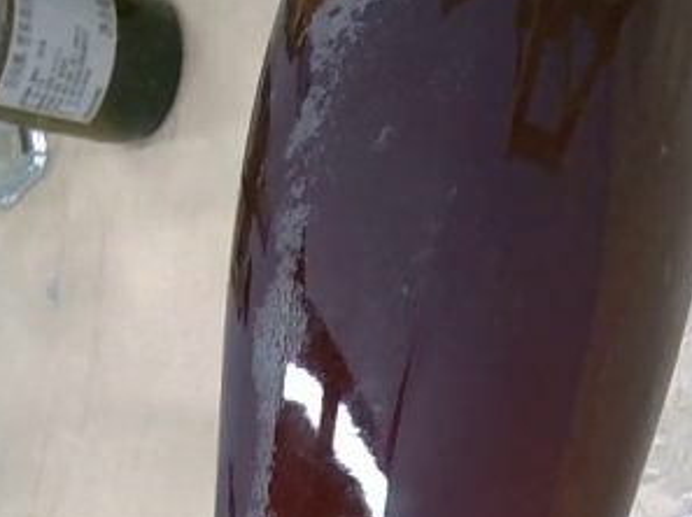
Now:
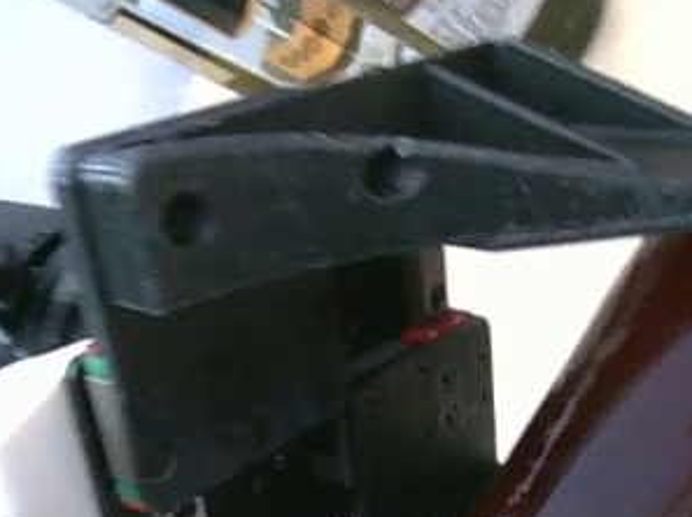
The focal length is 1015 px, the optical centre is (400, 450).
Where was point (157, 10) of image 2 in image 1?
out of view
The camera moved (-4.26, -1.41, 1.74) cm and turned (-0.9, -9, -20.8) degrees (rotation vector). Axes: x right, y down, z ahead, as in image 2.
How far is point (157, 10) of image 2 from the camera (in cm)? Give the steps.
Match in image 1: out of view, so can't triangulate
Depth by eye ~ 50.1 cm
